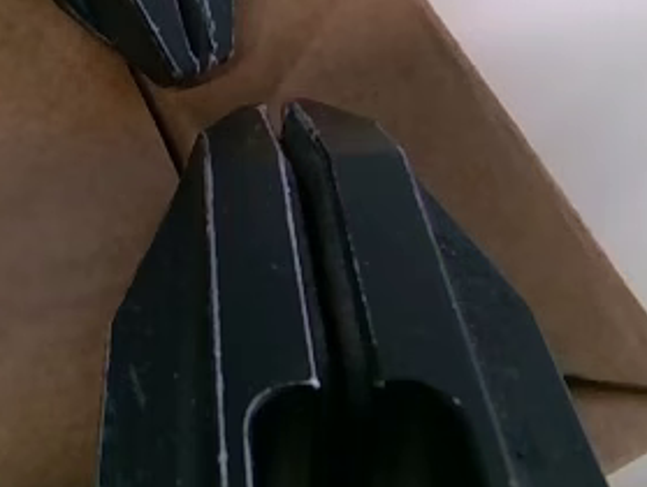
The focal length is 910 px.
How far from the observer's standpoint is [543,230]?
0.104 m

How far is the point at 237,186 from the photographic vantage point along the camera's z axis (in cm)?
7.6

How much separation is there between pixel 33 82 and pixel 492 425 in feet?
0.211

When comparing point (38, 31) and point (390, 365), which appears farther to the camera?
point (38, 31)

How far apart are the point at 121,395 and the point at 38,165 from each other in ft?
0.138

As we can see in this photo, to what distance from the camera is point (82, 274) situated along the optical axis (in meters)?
0.092

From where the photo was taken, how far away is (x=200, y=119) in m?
0.104

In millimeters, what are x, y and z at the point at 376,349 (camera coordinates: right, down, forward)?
(3, 7, 64)

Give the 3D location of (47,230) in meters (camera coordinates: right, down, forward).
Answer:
(-0.029, -0.001, 0.093)

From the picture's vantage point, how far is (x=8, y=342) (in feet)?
0.282

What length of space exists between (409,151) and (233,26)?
25 millimetres

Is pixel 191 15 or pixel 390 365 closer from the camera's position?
pixel 390 365

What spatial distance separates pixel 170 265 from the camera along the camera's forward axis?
0.070 metres

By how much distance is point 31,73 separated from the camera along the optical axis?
100 mm

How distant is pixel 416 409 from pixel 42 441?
37 millimetres

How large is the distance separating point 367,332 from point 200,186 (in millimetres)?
20

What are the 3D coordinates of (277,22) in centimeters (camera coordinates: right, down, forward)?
(-0.6, -2.7, 10.8)

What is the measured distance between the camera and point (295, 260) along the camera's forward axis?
70mm

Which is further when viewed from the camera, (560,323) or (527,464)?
(560,323)

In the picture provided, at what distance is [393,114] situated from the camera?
10.6 cm

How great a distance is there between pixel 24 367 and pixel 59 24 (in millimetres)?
42
